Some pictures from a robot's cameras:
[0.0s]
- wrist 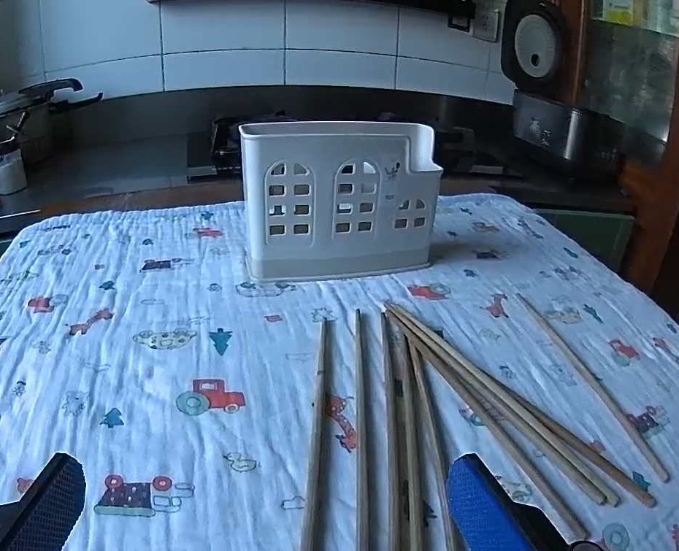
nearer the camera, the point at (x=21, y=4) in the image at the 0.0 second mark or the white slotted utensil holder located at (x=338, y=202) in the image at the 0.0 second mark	The white slotted utensil holder located at (x=338, y=202) in the image at the 0.0 second mark.
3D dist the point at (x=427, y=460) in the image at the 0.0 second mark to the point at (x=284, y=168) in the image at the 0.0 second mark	26.1 centimeters.
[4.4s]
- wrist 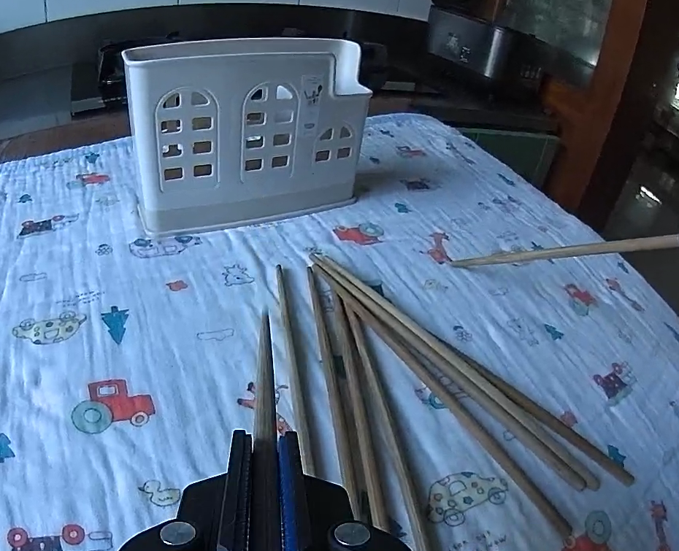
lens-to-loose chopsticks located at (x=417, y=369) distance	26.0 centimeters.
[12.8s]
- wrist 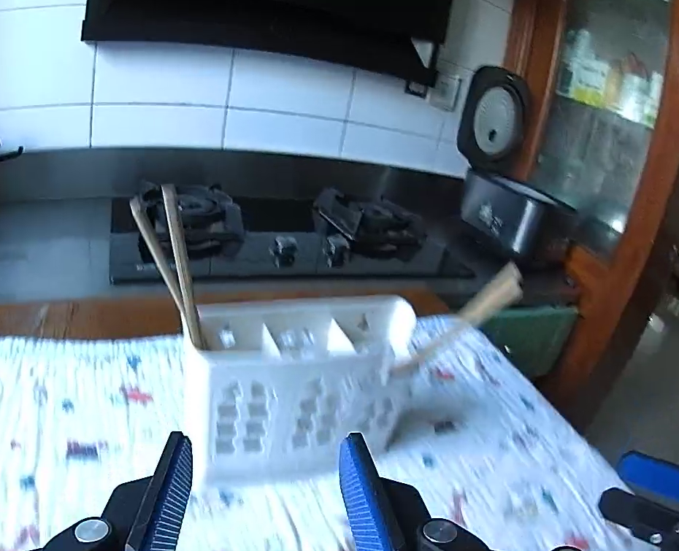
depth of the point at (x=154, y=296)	60.7 centimeters.
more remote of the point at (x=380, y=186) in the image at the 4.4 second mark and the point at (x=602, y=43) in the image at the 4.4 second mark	The point at (x=602, y=43) in the image at the 4.4 second mark.
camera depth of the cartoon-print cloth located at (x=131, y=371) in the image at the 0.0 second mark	30.0 centimeters.
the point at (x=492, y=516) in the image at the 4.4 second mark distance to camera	19.9 centimeters.
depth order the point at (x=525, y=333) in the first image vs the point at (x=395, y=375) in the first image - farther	The point at (x=525, y=333) in the first image.
